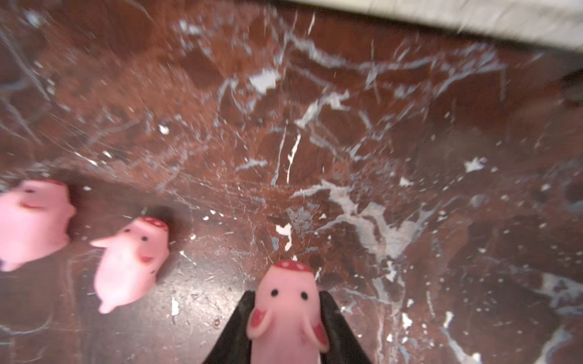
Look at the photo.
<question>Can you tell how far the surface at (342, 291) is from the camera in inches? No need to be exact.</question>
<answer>5 inches</answer>
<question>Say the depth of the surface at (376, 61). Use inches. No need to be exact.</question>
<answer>6 inches</answer>
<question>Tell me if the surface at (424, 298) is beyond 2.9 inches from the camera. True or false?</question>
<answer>true</answer>
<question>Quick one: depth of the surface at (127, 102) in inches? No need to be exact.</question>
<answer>6 inches</answer>
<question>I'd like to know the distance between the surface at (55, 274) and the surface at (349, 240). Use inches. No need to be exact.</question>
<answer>8 inches</answer>
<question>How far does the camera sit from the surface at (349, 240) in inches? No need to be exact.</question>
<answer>6 inches</answer>
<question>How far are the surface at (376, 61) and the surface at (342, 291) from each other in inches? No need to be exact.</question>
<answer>6 inches</answer>
